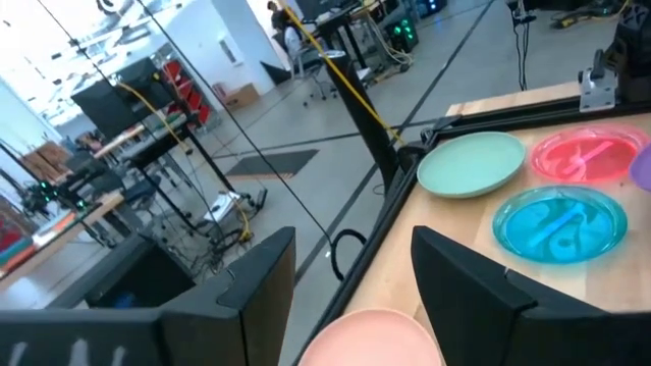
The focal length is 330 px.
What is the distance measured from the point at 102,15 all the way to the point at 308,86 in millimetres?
3439

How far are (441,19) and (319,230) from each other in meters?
5.361

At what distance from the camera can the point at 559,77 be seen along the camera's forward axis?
8.689 feet

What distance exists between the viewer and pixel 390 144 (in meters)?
1.871

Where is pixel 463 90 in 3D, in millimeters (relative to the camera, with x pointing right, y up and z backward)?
(1413, 952, -3369)

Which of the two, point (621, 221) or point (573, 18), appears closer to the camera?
point (621, 221)

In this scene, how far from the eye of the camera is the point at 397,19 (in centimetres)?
547.6

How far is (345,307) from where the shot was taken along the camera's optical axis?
52.8 centimetres

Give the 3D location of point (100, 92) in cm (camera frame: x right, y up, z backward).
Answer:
(-168.9, 68.0, -247.1)

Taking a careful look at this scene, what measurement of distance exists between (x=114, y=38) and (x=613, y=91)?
5950 millimetres

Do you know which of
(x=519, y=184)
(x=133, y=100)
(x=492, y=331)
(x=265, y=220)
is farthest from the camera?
(x=265, y=220)

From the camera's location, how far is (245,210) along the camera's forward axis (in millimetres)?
3453

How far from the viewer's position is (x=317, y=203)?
2956mm

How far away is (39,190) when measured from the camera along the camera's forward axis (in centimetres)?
267.4

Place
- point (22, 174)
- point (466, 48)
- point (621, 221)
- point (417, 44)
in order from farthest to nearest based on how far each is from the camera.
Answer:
point (417, 44) → point (466, 48) → point (22, 174) → point (621, 221)

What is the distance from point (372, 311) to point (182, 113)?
2.916 metres

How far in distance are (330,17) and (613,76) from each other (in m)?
5.064

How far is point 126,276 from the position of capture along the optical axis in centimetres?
223.3

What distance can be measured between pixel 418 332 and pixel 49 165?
441.7 cm

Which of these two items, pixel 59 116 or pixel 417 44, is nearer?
pixel 59 116

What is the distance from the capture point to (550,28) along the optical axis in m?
3.574

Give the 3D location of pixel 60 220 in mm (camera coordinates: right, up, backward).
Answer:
(-2120, -302, -2628)

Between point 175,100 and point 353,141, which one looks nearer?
point 175,100
